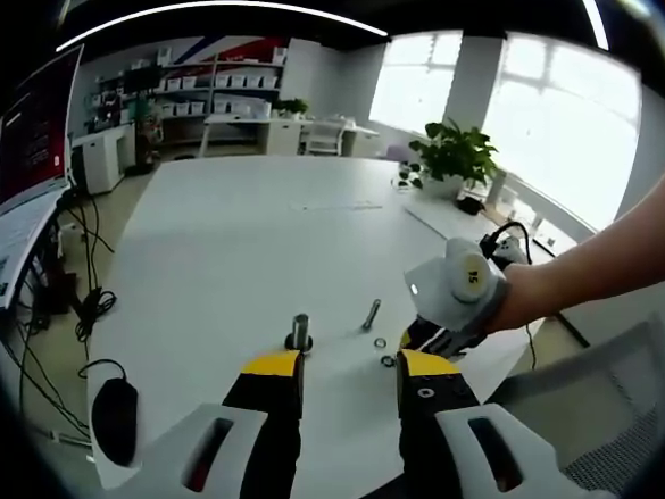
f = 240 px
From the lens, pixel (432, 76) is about 103.1 in away.
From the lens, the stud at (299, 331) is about 10.6 in away.
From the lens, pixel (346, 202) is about 29.2 in away.
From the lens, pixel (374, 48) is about 140.1 in away.
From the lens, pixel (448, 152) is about 35.2 in away.
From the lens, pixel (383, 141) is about 147.2 in away.
